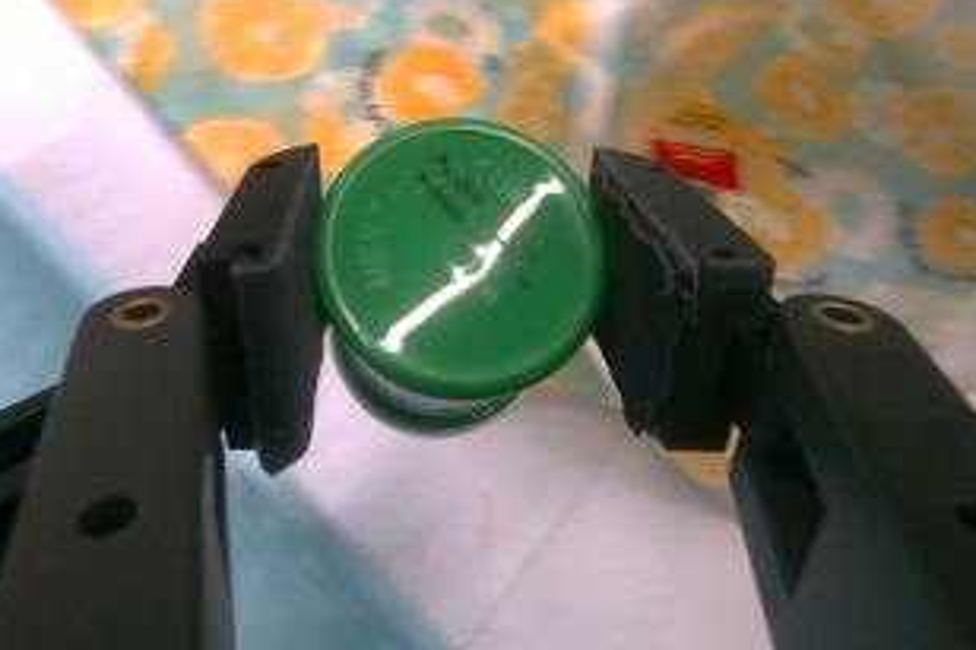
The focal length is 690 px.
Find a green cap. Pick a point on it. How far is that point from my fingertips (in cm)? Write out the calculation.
Where the fingertips would meet: pixel (439, 239), depth ≈ 10.8 cm
Green cap: pixel (461, 261), depth ≈ 8.6 cm
Forward = object depth − fingertip depth = 8.6 − 10.8 = -2.2 cm
Right of the fingertips ≈ 0.2 cm
Down from the fingertips ≈ 0.4 cm
Total distance = √(forward² + right² + down²) = √((-2.2)² + 0.2² + 0.4²) = 2.2 cm
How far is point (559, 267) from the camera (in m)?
0.087
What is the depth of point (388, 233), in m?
0.087
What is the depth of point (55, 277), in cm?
24.0
